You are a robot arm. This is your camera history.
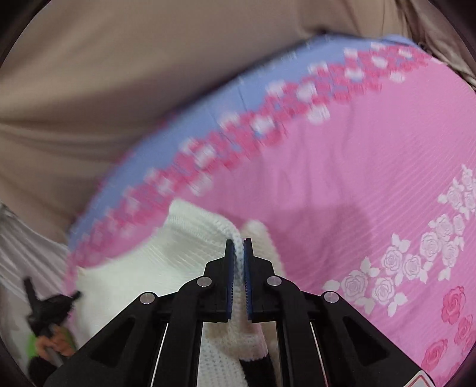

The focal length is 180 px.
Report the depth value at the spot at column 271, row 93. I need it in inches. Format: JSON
{"value_in": 12.1}

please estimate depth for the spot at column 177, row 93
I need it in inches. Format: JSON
{"value_in": 16.5}

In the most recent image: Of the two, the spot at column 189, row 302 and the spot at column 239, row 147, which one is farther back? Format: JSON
{"value": "spot at column 239, row 147"}

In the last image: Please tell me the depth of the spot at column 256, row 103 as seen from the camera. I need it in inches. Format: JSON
{"value_in": 12.4}

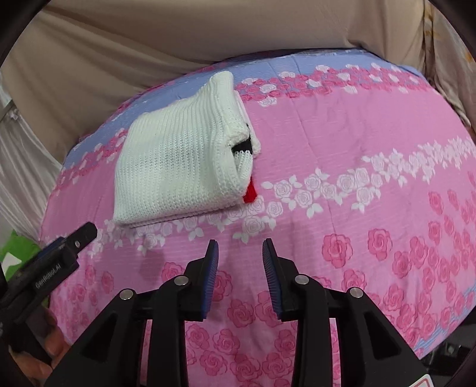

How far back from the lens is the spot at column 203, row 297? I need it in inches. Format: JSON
{"value_in": 2.8}

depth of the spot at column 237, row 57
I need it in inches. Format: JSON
{"value_in": 19.0}

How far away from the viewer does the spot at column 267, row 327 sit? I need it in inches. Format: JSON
{"value_in": 6.3}

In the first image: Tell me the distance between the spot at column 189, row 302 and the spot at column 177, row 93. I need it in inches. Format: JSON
{"value_in": 19.9}

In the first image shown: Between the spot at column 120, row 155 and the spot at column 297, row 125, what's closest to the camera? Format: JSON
{"value": "spot at column 297, row 125"}

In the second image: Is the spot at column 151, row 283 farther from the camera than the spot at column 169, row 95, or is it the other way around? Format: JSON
{"value": "spot at column 169, row 95"}

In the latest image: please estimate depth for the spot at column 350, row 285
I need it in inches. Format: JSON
{"value_in": 6.2}

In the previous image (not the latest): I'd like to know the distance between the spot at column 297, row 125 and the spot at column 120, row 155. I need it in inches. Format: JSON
{"value_in": 25.0}

